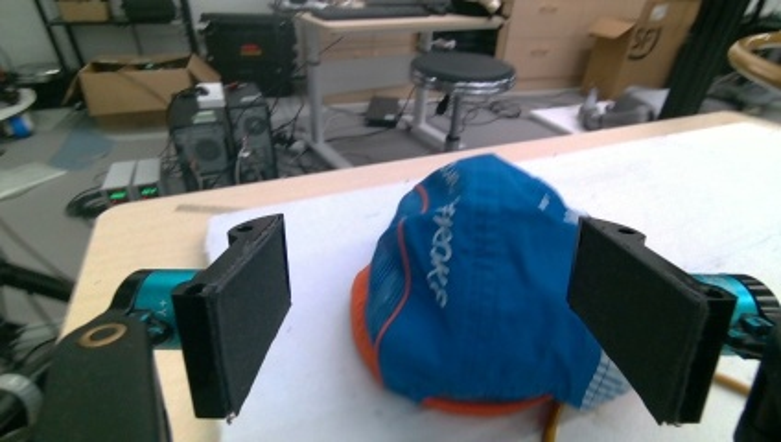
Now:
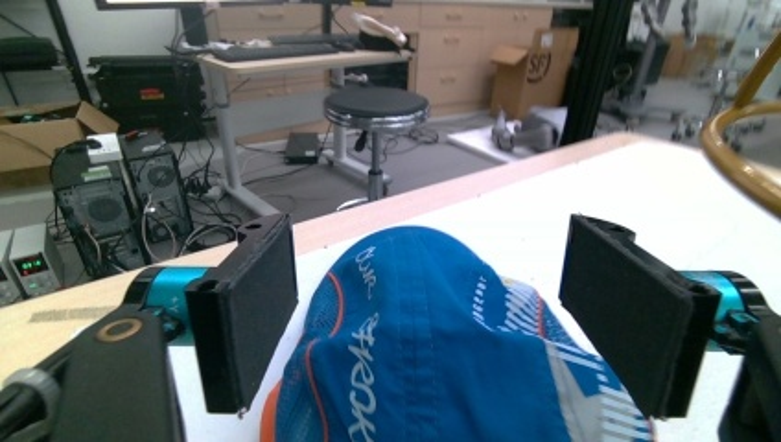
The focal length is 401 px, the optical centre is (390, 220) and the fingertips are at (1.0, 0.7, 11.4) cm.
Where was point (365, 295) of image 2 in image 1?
[447, 193]
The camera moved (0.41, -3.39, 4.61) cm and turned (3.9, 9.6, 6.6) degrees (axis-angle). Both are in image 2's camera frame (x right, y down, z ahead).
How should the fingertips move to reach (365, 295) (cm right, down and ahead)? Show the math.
Same point in image 1: (447, 193)
Lens distortion: small
Without the rotation = (447, 193) rotated by (-3.9, -9.6, -6.6) degrees = (378, 218)
Disparity in y = 218 - 295 = -77 px
Pixels from centre = 218 - 220 = -2 px
Depth = (focal length * move down - pixels from centre * move ahead) / disparity = (401 * (-3.39) - (-2) * 4.61) / (-77) = (-1359.39 - (-9.22)) / (-77) = -1350.17 / (-77) = 17.5 cm
Right of the camera = (x - centre x) * depth / focal length = (365 - 390) * 17.5 / 401 = -1.1 cm
Down from the camera = (y - centre y) * depth / focal length = (295 - 220) * 17.5 / 401 = 3.3 cm
Offset = (right, down, depth) - fingertips = (-1.1, 3.3, 17.5) - (1.0, 0.7, 11.4) = (-2.1, 2.6, 6.1) cm
Would closing now pinch that exact spot? no
